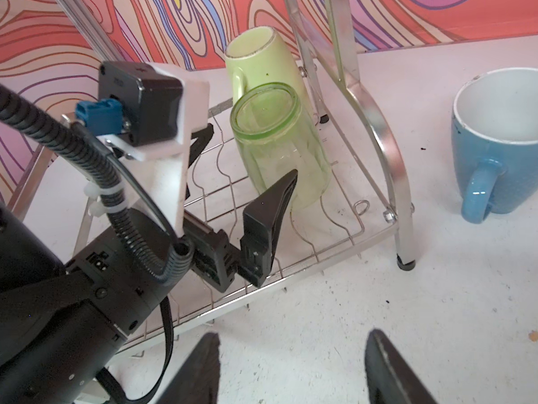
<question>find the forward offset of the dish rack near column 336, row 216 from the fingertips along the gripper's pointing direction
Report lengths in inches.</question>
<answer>8.6in</answer>
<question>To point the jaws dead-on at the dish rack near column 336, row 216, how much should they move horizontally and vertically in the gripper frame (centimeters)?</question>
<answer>Right 5.8cm; down 10.3cm</answer>
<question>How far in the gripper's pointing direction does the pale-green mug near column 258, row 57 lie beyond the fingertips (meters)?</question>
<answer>0.252m</answer>
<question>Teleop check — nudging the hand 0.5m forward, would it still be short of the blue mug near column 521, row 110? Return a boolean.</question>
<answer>False</answer>
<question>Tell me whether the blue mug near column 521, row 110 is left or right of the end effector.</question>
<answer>Right</answer>
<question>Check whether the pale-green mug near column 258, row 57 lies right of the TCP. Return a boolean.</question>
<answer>False</answer>
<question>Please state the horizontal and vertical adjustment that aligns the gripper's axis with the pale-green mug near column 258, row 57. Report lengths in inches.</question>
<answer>Left 1.0in; up 2.0in</answer>
